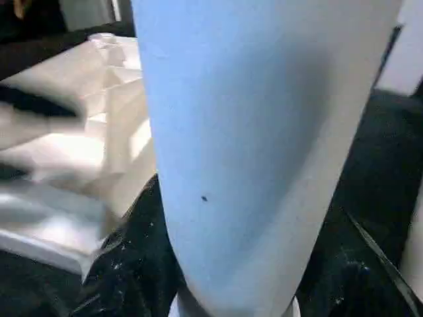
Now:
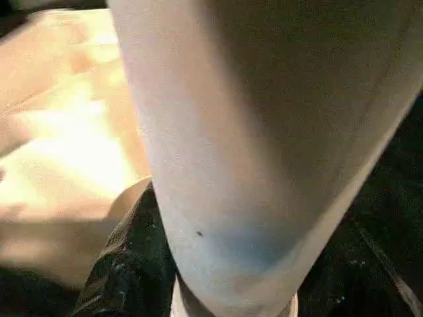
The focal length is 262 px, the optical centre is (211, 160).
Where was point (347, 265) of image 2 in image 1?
on the gripper
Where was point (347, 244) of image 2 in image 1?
on the gripper
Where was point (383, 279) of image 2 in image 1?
on the gripper
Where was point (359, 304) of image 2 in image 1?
on the gripper
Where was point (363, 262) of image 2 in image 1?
on the gripper
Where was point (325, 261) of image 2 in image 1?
on the gripper
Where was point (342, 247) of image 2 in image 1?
on the gripper
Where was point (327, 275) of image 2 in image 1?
on the gripper
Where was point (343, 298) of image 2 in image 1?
on the gripper
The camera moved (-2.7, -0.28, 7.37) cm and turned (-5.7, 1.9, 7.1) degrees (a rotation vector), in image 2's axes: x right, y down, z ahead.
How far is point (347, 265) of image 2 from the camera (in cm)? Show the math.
Same point in image 1: it moves with the camera, so can't triangulate
Depth ≈ 6.4 cm
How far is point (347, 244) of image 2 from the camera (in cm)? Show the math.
Same point in image 1: it moves with the camera, so can't triangulate
Depth ≈ 6.7 cm
